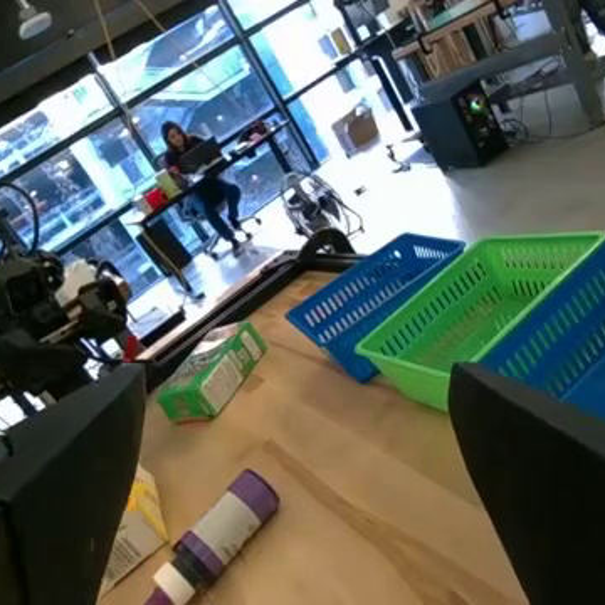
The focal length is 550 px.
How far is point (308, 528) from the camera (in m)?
0.360
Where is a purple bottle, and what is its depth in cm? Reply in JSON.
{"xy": [212, 543], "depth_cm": 35.7}
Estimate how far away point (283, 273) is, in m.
0.804
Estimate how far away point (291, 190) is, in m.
3.703
